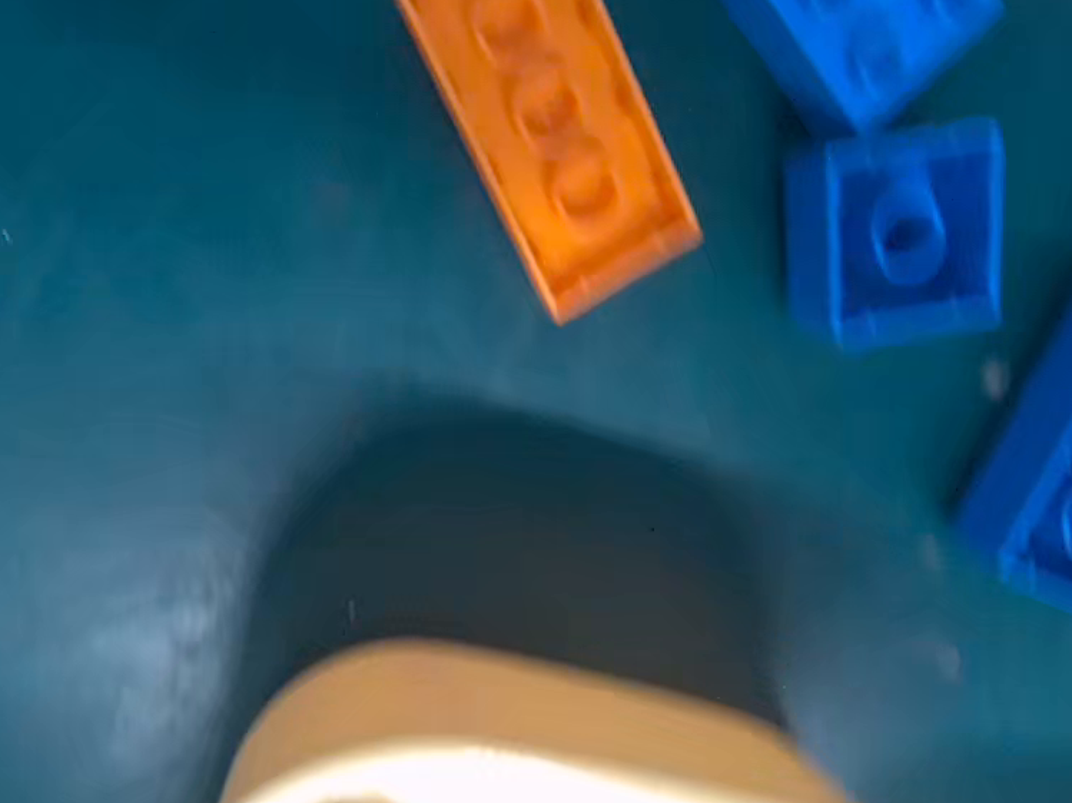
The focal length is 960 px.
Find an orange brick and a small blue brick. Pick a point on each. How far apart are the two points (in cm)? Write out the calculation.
Orange brick: at (501, 6), depth ≈ 17.4 cm
Small blue brick: at (893, 202), depth ≈ 17.7 cm
Gap in the image plane ≈ 8.0 cm
Depth gap = 17.7 - 17.4 = 0.3 cm
Total distance = √(gap in the image plane² + depth gap²) = √(8.0² + 0.3²) = 8.0 cm
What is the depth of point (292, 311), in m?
0.196
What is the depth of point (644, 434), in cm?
20.7
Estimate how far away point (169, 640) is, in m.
0.210
